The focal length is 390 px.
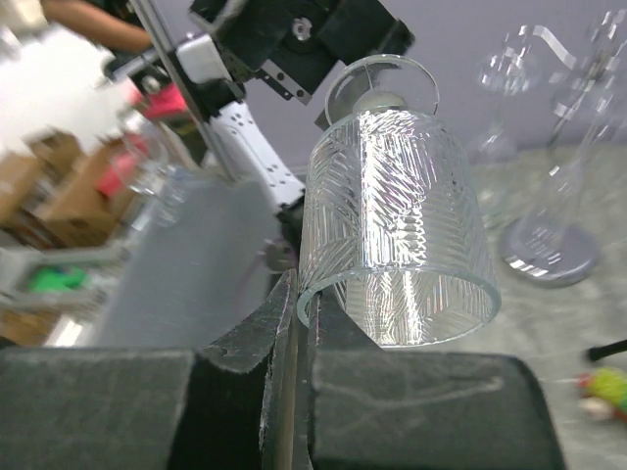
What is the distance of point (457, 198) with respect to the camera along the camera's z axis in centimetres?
12.7

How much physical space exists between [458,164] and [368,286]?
61mm

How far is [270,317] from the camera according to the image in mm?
96

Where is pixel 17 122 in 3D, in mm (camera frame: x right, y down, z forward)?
(-1741, -633, 2184)

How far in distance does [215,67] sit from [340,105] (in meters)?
0.395

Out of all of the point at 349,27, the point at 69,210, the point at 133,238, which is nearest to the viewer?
the point at 349,27

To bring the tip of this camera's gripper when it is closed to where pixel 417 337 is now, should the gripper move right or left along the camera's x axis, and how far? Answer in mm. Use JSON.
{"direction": "right", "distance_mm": 43}

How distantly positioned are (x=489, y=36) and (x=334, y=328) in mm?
799

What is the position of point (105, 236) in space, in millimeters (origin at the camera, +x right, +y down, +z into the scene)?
(-589, 9, 1046)

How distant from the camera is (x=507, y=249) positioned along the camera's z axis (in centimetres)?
65.9

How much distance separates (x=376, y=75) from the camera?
0.574 feet

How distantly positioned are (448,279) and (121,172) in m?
1.064

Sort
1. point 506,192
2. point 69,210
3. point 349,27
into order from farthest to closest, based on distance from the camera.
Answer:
point 69,210, point 506,192, point 349,27

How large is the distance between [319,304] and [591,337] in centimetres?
59.7

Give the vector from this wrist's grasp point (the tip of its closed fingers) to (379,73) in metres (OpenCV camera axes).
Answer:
(0.032, -0.091, 0.025)

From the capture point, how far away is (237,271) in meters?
0.792

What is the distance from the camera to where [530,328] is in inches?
22.54

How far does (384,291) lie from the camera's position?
162 millimetres

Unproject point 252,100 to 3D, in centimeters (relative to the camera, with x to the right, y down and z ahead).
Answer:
(-15.6, -30.3, 87.5)

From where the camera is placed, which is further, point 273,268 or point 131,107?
point 131,107

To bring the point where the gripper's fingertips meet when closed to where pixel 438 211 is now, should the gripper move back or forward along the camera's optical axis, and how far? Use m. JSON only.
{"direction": "back", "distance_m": 0.030}

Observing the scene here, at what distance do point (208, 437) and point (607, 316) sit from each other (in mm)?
682

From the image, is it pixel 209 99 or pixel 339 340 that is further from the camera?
pixel 209 99

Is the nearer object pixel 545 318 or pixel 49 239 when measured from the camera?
pixel 545 318

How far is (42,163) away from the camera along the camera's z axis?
201.8 centimetres

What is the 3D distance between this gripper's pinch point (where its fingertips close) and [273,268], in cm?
63.2

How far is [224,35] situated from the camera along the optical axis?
0.882 feet
